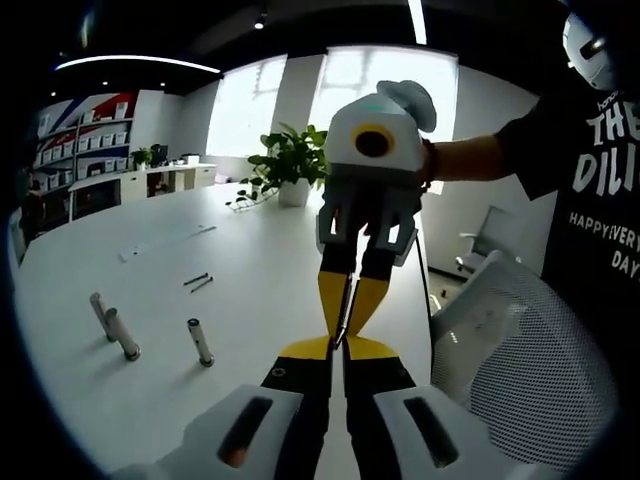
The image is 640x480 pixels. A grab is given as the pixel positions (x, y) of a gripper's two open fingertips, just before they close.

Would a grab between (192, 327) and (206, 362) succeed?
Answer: Yes

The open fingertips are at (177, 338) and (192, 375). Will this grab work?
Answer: No

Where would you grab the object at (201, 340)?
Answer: [[193, 354], [205, 332]]

